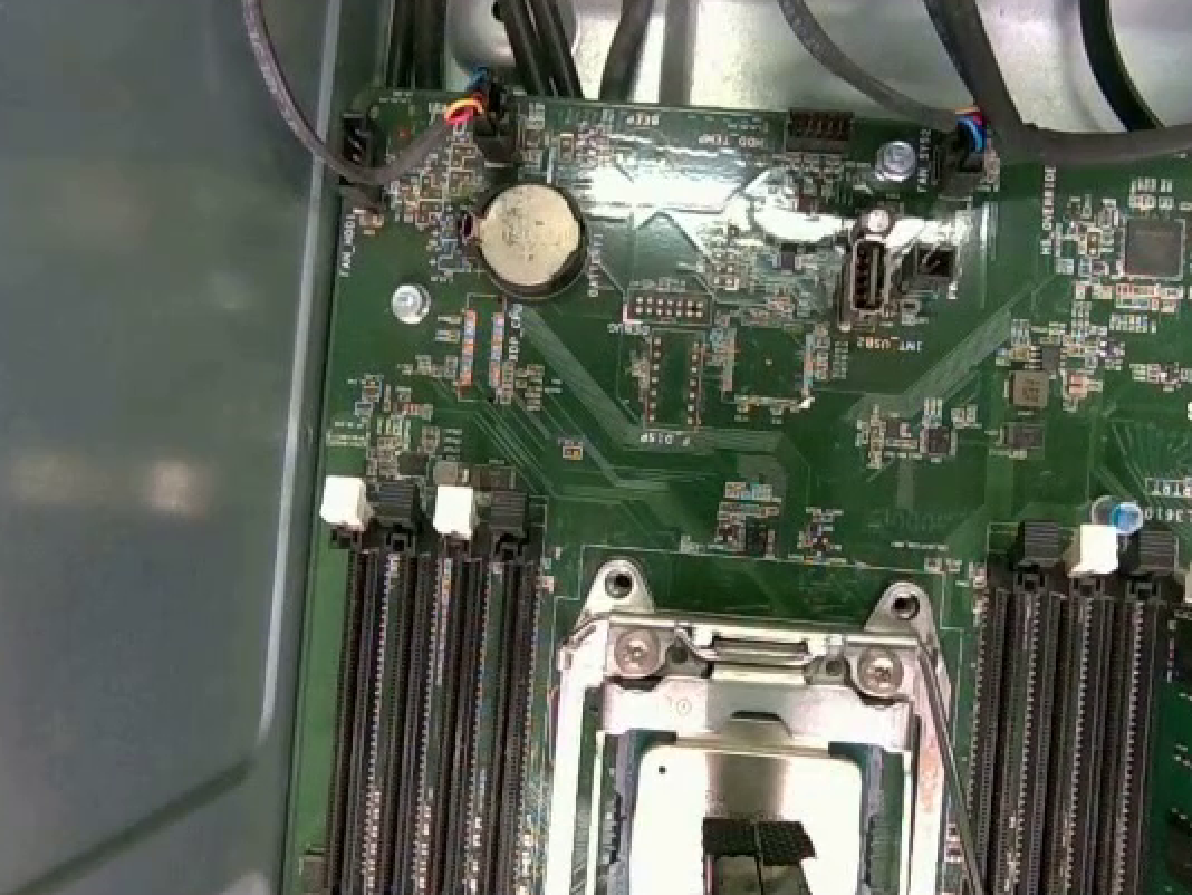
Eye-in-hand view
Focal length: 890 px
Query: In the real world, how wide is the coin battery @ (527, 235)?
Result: 0.023 m.
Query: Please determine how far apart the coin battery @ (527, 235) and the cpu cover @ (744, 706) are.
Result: 0.099 m.
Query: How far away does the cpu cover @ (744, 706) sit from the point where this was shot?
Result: 0.167 m.
